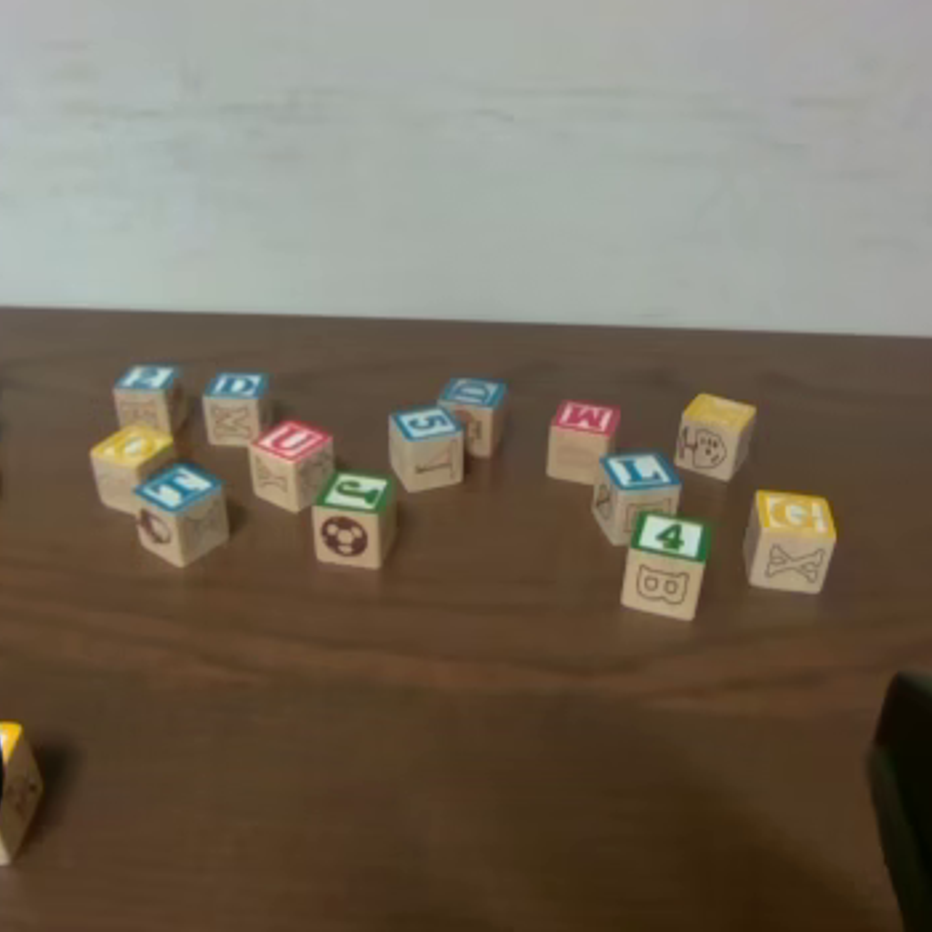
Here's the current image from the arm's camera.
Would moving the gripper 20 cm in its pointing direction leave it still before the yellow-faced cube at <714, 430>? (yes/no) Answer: Yes.
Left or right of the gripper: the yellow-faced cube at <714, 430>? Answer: Confirmed: right.
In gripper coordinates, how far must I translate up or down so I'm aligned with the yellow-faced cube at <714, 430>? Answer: Go 10.3 cm down.
